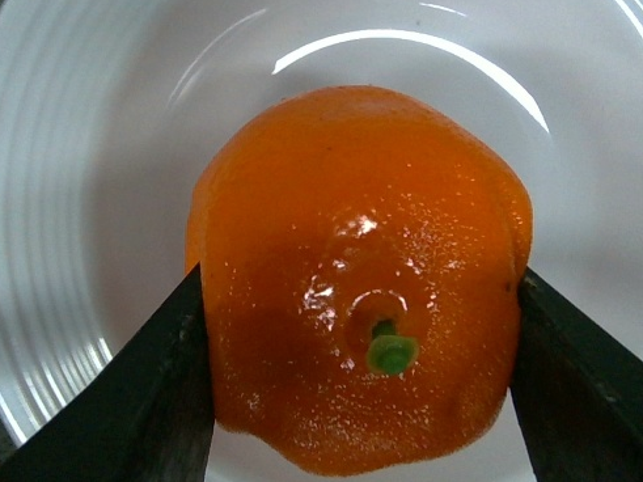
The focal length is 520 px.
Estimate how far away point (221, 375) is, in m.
0.080
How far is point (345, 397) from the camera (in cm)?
7.9
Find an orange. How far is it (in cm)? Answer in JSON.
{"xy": [358, 239], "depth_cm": 7.8}
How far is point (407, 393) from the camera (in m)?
0.080
